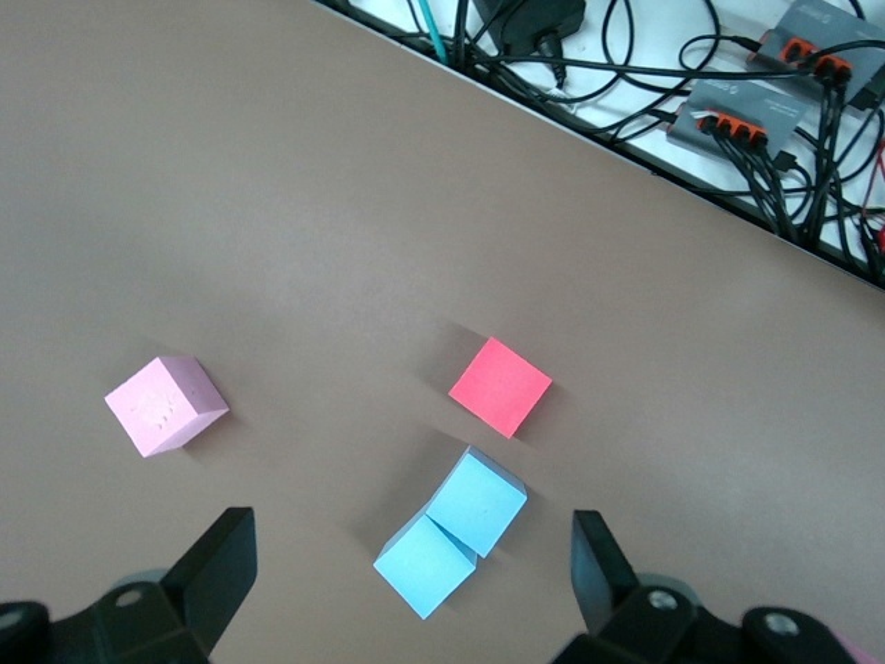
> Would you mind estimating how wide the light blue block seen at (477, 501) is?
6.2 cm
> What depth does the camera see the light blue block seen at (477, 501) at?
43.1 cm
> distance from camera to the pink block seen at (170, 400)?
45.2 cm
